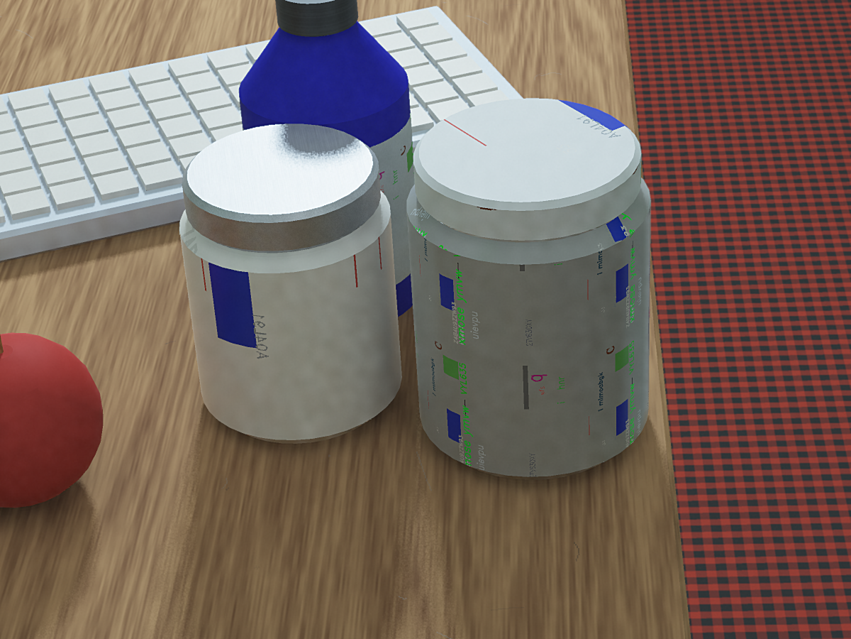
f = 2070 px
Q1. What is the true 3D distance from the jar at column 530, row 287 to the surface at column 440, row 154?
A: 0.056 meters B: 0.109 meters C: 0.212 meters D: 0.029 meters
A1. A

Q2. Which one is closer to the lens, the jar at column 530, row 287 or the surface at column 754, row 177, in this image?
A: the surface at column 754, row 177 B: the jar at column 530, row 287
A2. B

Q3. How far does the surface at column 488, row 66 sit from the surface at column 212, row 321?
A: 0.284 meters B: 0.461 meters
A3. A

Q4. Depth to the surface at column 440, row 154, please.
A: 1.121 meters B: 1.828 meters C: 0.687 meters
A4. C

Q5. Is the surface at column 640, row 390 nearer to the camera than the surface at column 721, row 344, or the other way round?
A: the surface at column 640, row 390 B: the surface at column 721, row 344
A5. A

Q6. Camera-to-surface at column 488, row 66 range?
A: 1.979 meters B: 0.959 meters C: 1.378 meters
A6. B

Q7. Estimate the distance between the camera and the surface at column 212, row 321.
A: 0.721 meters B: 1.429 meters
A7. A

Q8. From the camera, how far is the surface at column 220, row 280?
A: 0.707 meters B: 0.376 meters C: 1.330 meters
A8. A

